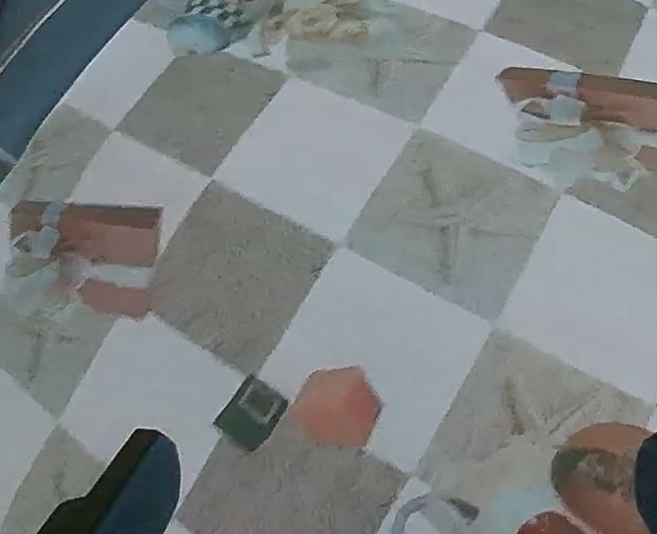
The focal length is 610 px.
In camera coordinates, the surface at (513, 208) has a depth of 22.5 cm.
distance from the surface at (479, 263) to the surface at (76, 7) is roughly 28.7 cm
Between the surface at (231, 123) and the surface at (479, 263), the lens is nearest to the surface at (479, 263).
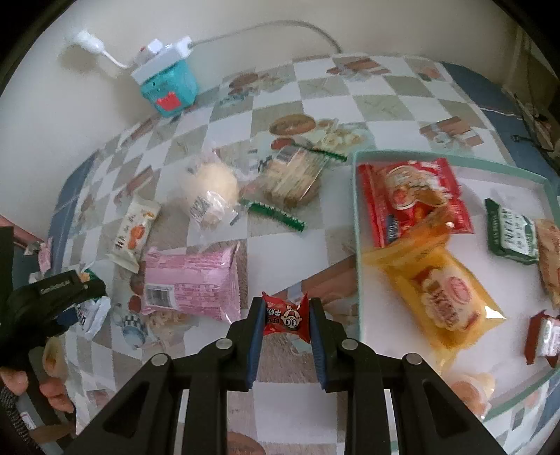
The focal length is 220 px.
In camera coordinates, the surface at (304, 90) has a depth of 23.8 cm.
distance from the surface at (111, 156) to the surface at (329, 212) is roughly 47.1 cm
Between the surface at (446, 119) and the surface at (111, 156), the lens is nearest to the surface at (446, 119).
